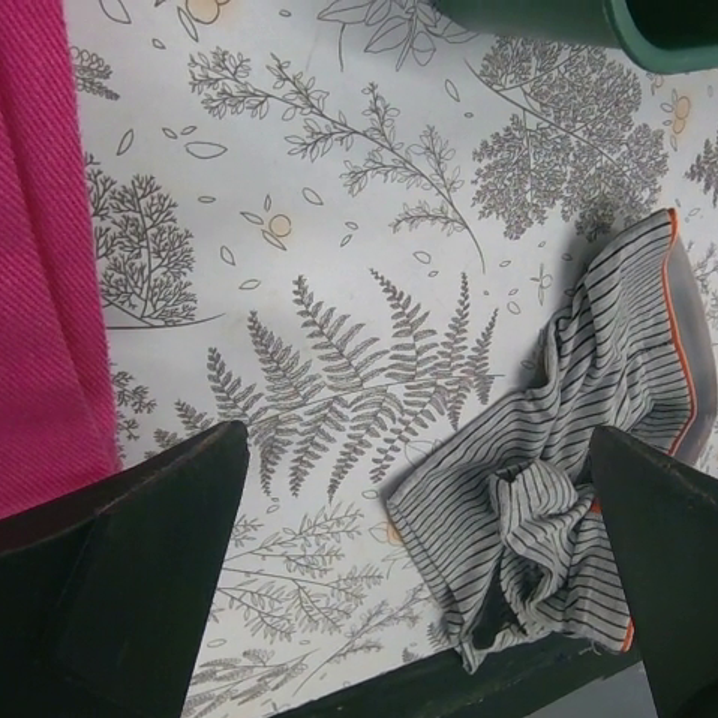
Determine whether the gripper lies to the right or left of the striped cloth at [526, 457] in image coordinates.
Left.
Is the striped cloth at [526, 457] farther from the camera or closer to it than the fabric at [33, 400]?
Farther.
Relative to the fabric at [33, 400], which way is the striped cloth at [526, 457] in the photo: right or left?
Right.
